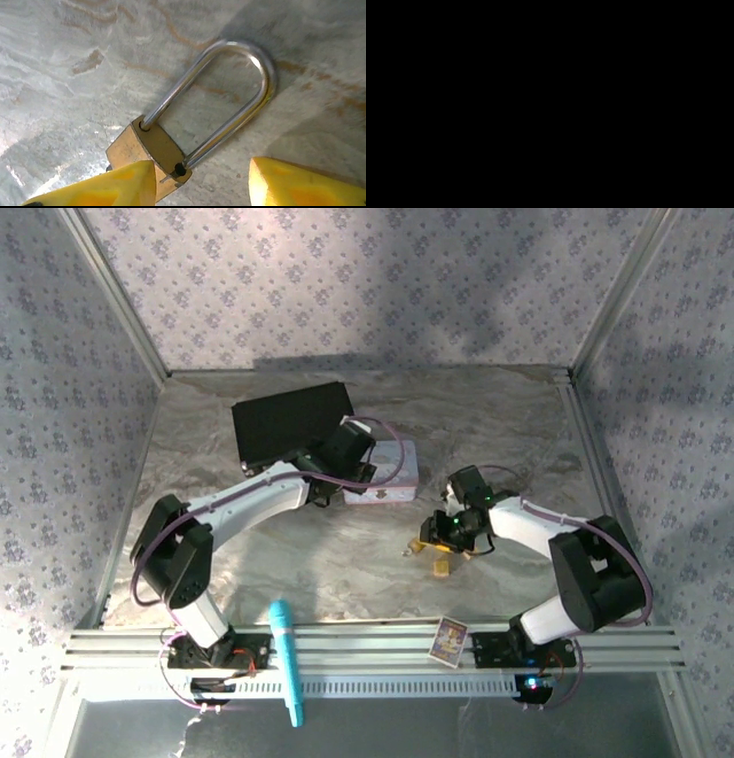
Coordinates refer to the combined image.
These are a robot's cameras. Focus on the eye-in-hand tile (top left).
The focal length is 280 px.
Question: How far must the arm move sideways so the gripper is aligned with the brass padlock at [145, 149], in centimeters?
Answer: left by 2.1 centimeters

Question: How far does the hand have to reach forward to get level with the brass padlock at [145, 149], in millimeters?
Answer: 10 millimeters

